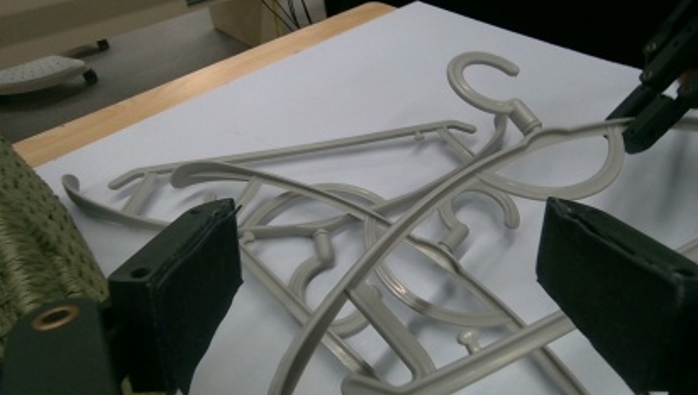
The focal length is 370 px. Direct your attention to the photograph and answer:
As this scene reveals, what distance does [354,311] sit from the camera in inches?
9.90

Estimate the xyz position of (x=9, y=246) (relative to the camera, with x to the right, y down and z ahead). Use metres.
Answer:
(-0.137, 0.020, 0.149)

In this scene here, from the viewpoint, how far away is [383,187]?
1.098 ft

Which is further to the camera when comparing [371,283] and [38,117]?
[38,117]

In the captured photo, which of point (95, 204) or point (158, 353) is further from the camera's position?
point (95, 204)

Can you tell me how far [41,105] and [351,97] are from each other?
1.645 metres

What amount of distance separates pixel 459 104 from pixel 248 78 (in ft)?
0.868

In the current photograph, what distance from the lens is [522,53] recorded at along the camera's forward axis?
508mm

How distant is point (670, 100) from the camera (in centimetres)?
23.2

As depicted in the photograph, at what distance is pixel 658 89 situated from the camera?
25.2 cm

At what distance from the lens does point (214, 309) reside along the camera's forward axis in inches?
3.28

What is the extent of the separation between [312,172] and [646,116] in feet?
0.847

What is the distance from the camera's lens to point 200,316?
0.252 ft

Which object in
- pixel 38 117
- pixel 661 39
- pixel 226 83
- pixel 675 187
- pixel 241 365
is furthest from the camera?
pixel 38 117

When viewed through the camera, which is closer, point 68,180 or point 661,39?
point 661,39

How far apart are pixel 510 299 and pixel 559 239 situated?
0.636 ft

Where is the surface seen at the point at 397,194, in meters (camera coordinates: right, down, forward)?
(0.043, -0.003, 0.329)

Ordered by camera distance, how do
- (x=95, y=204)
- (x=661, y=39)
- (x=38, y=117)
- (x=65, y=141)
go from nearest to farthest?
(x=661, y=39) → (x=95, y=204) → (x=65, y=141) → (x=38, y=117)

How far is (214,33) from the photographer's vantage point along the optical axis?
1938 mm

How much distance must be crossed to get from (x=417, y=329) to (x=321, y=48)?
1.373ft

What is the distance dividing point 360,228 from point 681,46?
25.4cm

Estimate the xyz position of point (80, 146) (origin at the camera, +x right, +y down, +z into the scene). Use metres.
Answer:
(-0.294, -0.056, 0.401)

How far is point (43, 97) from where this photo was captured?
1525 millimetres
